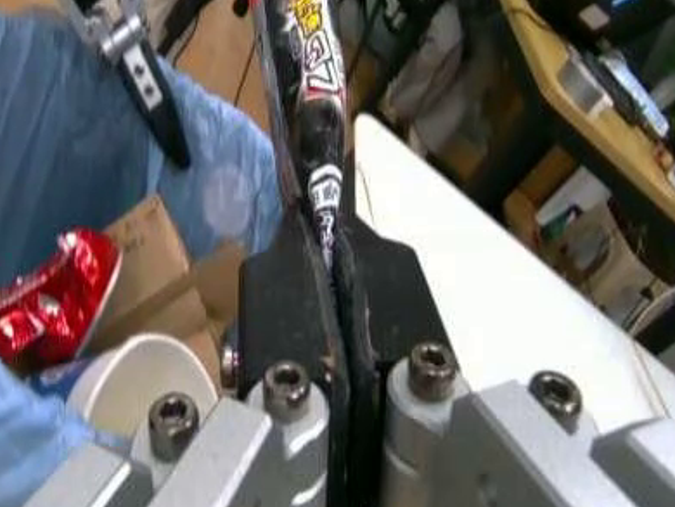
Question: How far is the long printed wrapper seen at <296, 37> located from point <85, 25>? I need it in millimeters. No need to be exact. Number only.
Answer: 226

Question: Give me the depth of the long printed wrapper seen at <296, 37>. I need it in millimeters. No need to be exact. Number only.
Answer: 133

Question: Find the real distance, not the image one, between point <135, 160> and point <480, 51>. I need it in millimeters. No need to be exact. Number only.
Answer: 1999

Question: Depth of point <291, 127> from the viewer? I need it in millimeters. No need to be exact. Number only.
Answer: 132

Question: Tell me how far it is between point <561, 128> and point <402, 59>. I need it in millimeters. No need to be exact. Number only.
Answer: 997

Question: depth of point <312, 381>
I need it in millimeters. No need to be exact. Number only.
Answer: 91

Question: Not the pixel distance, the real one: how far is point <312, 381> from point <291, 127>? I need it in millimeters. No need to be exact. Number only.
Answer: 56

